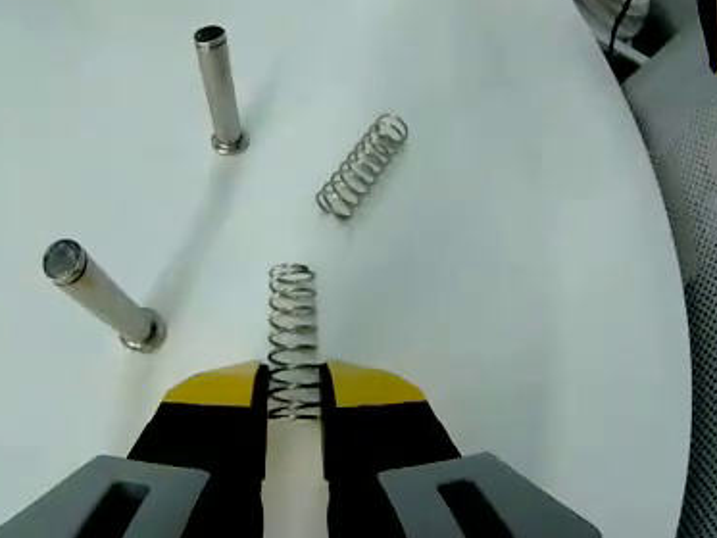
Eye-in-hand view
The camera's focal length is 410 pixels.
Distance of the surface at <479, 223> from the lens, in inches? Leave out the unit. 6.5
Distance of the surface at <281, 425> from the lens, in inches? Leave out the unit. 4.9
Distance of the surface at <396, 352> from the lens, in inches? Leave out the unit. 5.5
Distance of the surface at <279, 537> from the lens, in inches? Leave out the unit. 4.3
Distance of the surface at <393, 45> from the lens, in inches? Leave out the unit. 8.4
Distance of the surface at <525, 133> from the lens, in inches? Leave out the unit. 7.5
